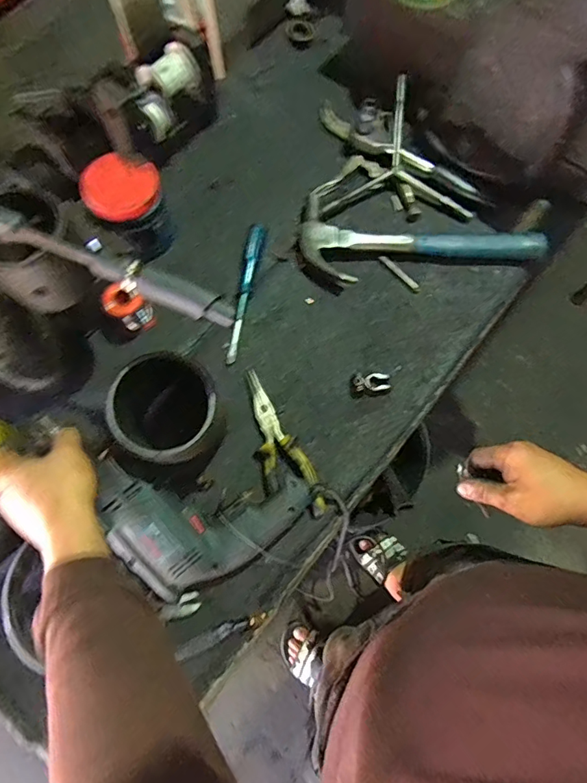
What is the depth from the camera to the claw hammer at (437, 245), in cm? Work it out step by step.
Edge pixels: (302, 220), (542, 258)
Real span parallel to the image plane ≈ 33.6 cm
Apparent span = √((542 − 302)² + (258 − 220)²) = 243 px
Focal length ≈ 470 px
Depth = focal length × real span ÷ apparent span = 470 × 33.6 ÷ 243 = 65.0 cm
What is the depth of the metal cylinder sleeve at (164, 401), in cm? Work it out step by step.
Edge pixels: (104, 415), (224, 416)
Real span parallel to the image plane ≈ 13.9 cm
Apparent span = √((224 − 104)² + (416 − 415)²) = 120 px
Depth = focal length × real span ÷ apparent span = 470 × 13.9 ÷ 120 = 54.4 cm
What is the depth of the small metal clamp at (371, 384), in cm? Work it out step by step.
Edge pixels: (350, 385), (391, 384)
Real span parallel to the image plane ≈ 5.5 cm
Apparent span = √((391 − 350)² + (385 − 384)²) = 41 px
Depth = focal length × real span ÷ apparent span = 470 × 5.5 ÷ 41 = 63.0 cm
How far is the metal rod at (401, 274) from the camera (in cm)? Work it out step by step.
Edge pixels: (380, 256), (419, 292)
Real span parallel to the image plane ≈ 7.4 cm
Apparent span = √((419 − 380)² + (292 − 256)²) = 53 px
Depth = focal length × real span ÷ apparent span = 470 × 7.4 ÷ 53 = 65.6 cm
